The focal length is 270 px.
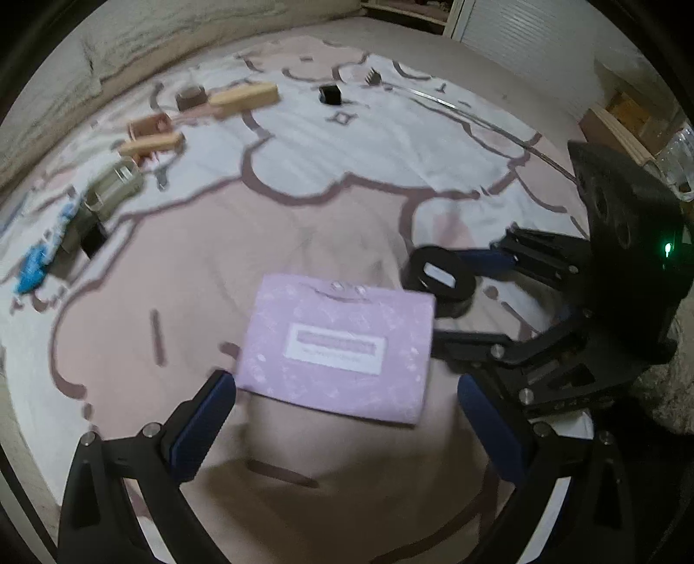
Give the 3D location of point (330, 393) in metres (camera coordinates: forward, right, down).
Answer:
(0.123, -0.007, 0.047)

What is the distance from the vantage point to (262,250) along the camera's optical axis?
162 millimetres

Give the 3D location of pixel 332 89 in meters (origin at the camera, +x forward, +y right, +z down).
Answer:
(0.243, -0.015, -0.243)

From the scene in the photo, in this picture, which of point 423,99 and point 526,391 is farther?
point 423,99

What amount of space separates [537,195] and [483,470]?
0.271 m

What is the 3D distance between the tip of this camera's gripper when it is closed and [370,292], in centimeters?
4.0

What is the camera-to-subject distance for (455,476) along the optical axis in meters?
0.115

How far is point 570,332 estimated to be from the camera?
0.094 meters

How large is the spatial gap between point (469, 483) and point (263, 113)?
0.379m

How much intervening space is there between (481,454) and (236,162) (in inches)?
11.18

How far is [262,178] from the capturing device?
190 mm

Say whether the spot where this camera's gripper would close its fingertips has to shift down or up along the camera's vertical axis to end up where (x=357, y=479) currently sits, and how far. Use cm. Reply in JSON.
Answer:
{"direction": "down", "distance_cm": 5.9}

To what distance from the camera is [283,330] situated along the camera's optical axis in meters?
0.134

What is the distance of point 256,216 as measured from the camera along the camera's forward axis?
174 mm

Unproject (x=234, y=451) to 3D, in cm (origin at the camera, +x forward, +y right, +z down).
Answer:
(11.2, -5.7, 8.0)

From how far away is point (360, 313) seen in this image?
135mm

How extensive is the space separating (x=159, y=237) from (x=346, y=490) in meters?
0.206

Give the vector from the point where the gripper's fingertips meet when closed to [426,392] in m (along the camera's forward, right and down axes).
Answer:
(0.005, 0.046, 0.019)

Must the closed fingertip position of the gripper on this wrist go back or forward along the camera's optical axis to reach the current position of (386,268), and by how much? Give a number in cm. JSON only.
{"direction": "forward", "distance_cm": 3.5}

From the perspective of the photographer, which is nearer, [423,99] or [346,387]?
[346,387]

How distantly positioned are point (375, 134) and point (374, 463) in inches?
10.90

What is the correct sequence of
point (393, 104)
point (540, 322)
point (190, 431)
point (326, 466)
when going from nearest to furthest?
point (190, 431), point (326, 466), point (540, 322), point (393, 104)

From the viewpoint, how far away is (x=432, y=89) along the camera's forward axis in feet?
1.050

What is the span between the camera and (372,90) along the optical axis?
0.293 m

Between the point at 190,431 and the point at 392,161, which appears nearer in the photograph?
the point at 190,431

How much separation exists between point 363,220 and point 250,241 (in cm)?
7.8

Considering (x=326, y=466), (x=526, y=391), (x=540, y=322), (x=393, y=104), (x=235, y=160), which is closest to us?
(x=526, y=391)
